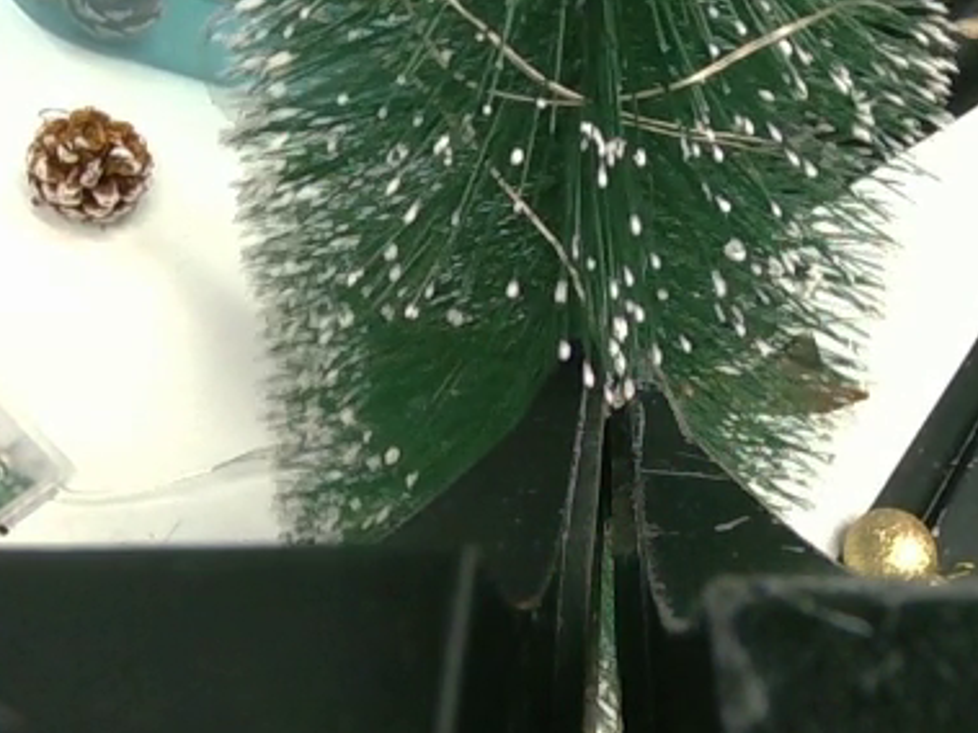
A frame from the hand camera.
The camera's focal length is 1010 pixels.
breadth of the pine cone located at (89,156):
42 mm.
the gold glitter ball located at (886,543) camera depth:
409 mm.
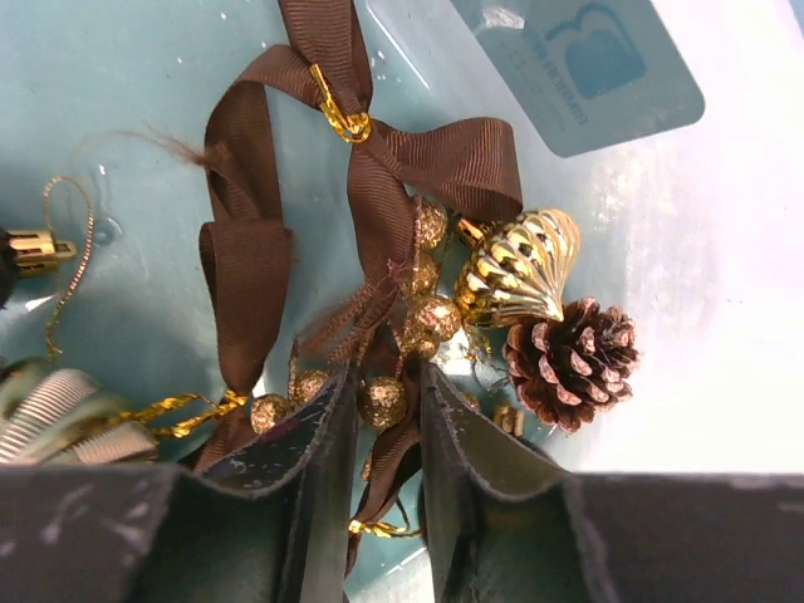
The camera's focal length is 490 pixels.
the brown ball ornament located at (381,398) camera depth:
130 mm.
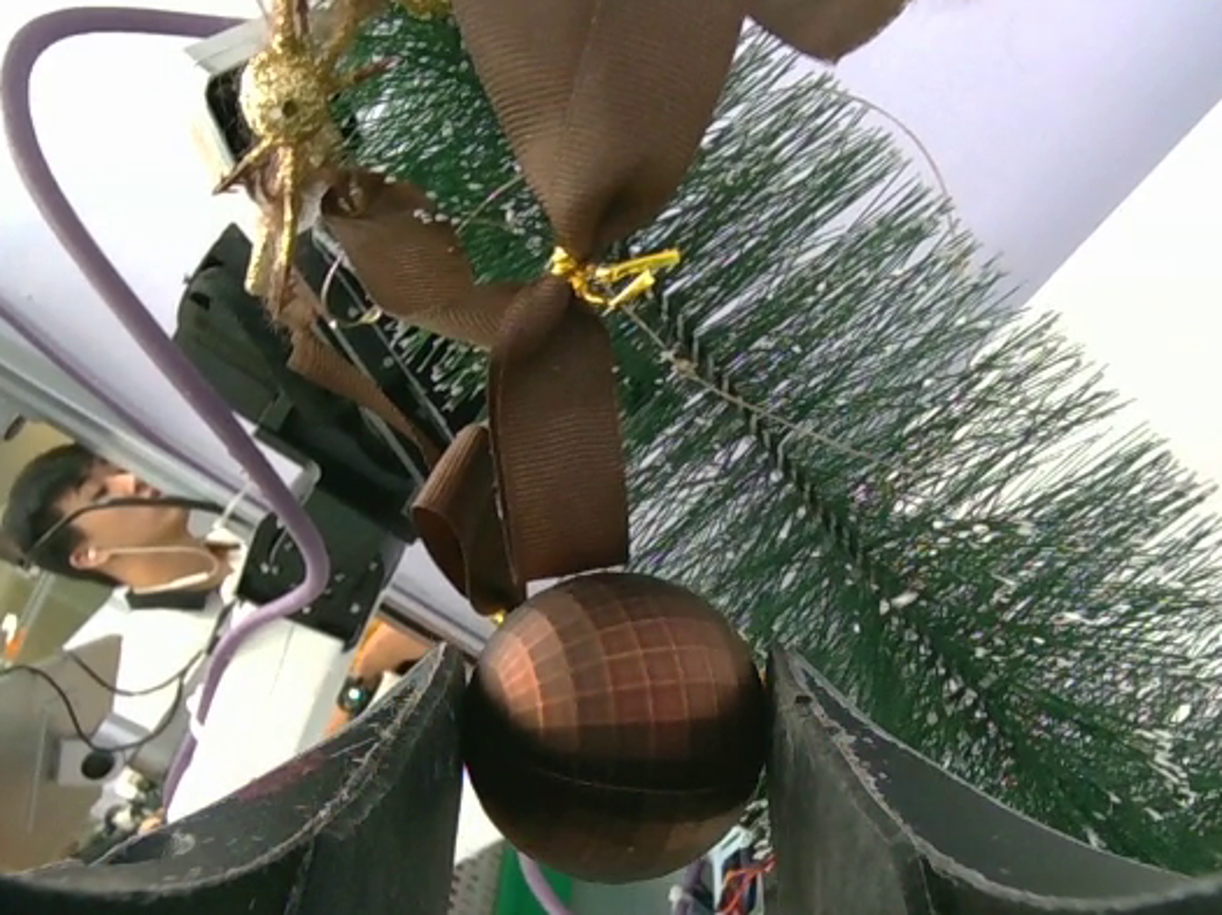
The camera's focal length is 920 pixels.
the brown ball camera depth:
124 mm.
